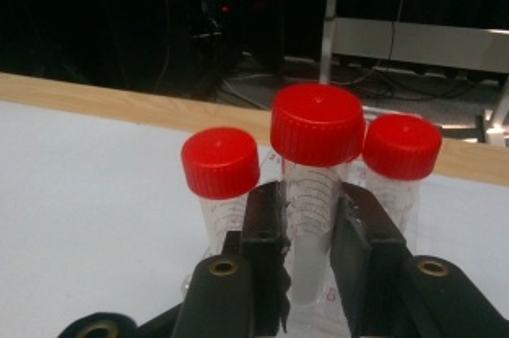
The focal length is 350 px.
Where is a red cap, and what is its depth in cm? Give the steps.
Location: (218, 150)
Edges: (184, 170), (257, 155)
Apparent span = √((257 − 184)² + (170 − 155)²) = 75 px
Real span ≈ 2.0 cm
Distance = focal length × real span / apparent span = 350 × 2.0 / 75 = 9.3 cm
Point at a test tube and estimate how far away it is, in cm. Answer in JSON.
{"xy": [317, 119], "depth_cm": 6.3}
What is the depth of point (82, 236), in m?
0.241
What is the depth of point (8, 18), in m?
1.246
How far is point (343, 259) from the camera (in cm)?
8.5
